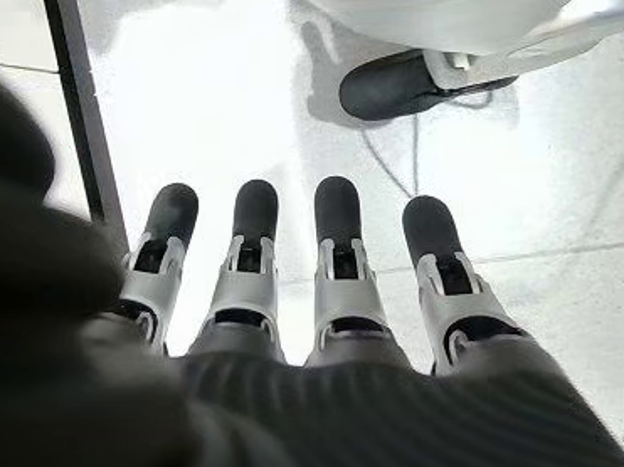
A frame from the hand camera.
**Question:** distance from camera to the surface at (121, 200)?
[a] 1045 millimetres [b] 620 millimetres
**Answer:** [b] 620 millimetres

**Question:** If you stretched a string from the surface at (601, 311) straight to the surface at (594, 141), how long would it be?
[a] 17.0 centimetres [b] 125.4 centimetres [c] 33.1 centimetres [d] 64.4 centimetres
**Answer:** [a] 17.0 centimetres

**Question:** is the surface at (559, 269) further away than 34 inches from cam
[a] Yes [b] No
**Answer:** [b] No

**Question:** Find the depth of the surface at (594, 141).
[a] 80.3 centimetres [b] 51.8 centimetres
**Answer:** [b] 51.8 centimetres

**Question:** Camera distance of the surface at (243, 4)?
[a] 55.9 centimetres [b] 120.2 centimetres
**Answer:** [a] 55.9 centimetres

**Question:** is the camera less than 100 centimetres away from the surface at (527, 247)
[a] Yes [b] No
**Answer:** [a] Yes

